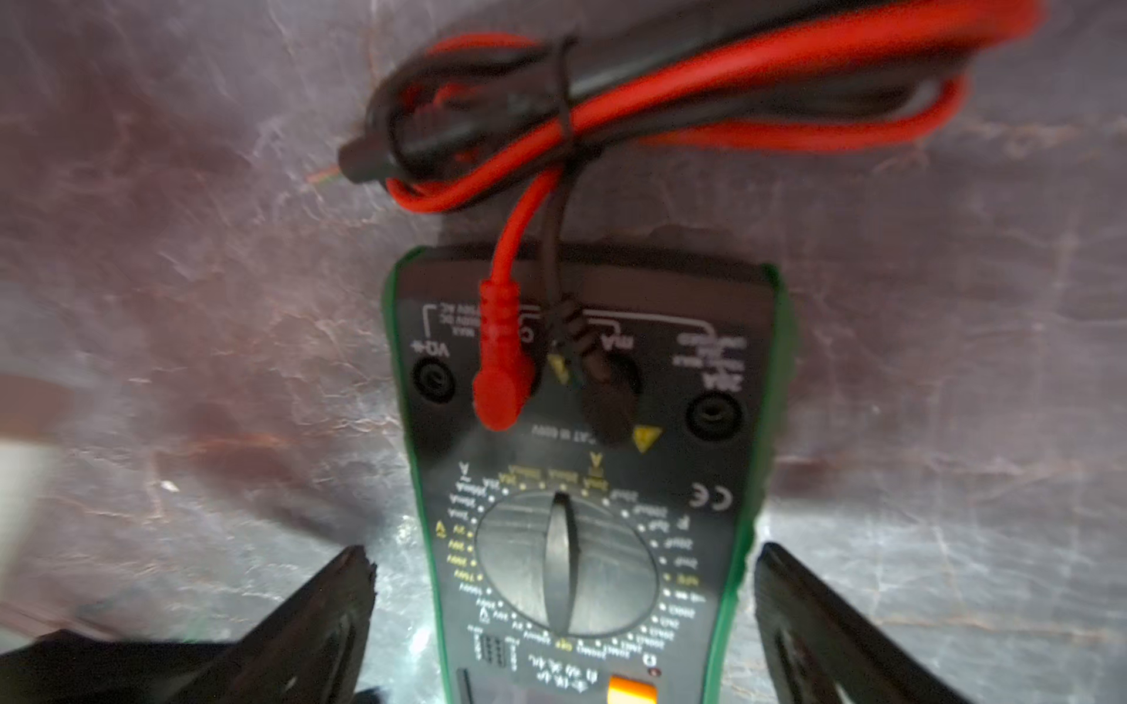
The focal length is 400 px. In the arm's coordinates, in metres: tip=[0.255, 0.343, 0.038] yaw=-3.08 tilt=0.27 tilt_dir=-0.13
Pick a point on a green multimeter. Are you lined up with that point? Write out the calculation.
Green multimeter: pixel (589, 544)
Where the gripper would land: (558, 570)
Error right in the image ≈ 0.007 m
Error up in the image ≈ 0.009 m
Image right, in the arm's axes = (cos(yaw), sin(yaw)) = (cos(-3.08), sin(-3.08)) = (-0.998, -0.062)
Image up, in the arm's axes = (-sin(yaw), cos(yaw)) = (0.062, -0.998)
Move = error right × image right + error up × image up = 0.007 × (-0.998, -0.062) + 0.009 × (0.062, -0.998) = (-0.006, -0.009) m
Goal = tip + move = (0.255, 0.343) + (-0.006, -0.009) = (0.249, 0.334) m
Length of the move = √((-0.006)² + (-0.009)²) = 0.011 m
Lined up (within 0.02 m)? 0.011 < 0.02, so yes
